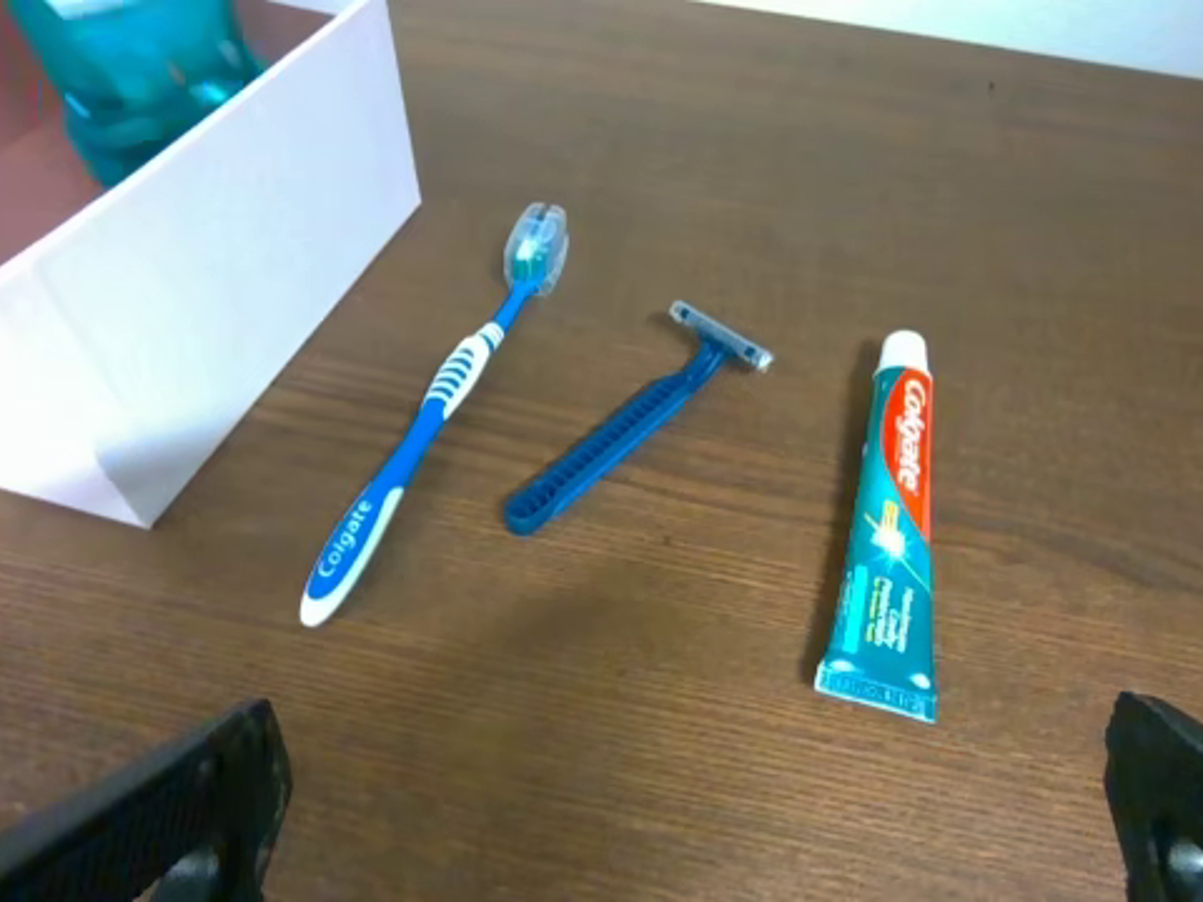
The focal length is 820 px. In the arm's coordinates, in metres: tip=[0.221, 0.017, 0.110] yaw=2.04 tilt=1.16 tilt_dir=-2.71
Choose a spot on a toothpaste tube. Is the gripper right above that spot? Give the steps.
Toothpaste tube: pixel (875, 672)
Spot straight below the gripper: below the image
Gap right in the image: about 0.066 m
Gap up in the image: about 0.069 m
Image right, in the arm's axes = (cos(yaw), sin(yaw)) = (cos(2.04), sin(2.04)) = (-0.452, 0.892)
Image up, in the arm's axes = (-sin(yaw), cos(yaw)) = (-0.892, -0.452)
Move = gap right * image right + gap up * image up = 0.066 * (-0.452, 0.892) + 0.069 * (-0.892, -0.452) = (-0.091, 0.028) m
Goal = tip + move = (0.221, 0.017) + (-0.091, 0.028) = (0.130, 0.045) m
Length of the move = sqrt((-0.091)^2 + 0.028^2) = 0.095 m
Lined up (within 0.02 m)? 0.095 >= 0.02, so no
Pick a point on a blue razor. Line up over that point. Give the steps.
Blue razor: pixel (652, 404)
Spot straight below the gripper: below the image
Gap right in the image: about 0.000 m
Gap up in the image: about 0.172 m
Image right, in the arm's axes = (cos(yaw), sin(yaw)) = (cos(2.04), sin(2.04)) = (-0.452, 0.892)
Image up, in the arm's axes = (-sin(yaw), cos(yaw)) = (-0.892, -0.452)
Move = gap right * image right + gap up * image up = 0.000 * (-0.452, 0.892) + 0.172 * (-0.892, -0.452) = (-0.153, -0.078) m
Goal = tip + move = (0.221, 0.017) + (-0.153, -0.078) = (0.068, -0.061) m
Length of the move = sqrt((-0.153)^2 + (-0.078)^2) = 0.172 m
Lined up before the move (within 0.02 m)? 0.172 >= 0.02, so no
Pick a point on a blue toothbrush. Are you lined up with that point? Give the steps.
Blue toothbrush: pixel (537, 249)
Spot straight below the gripper: below the image
Gap right in the image: about -0.049 m
Gap up in the image: about 0.239 m
Image right, in the arm's axes = (cos(yaw), sin(yaw)) = (cos(2.04), sin(2.04)) = (-0.452, 0.892)
Image up, in the arm's axes = (-sin(yaw), cos(yaw)) = (-0.892, -0.452)
Move = gap right * image right + gap up * image up = -0.049 * (-0.452, 0.892) + 0.239 * (-0.892, -0.452) = (-0.191, -0.152) m
Goal = tip + move = (0.221, 0.017) + (-0.191, -0.152) = (0.030, -0.135) m
Length of the move = sqrt((-0.191)^2 + (-0.152)^2) = 0.244 m
Lined up (within 0.02 m)? 0.244 >= 0.02, so no
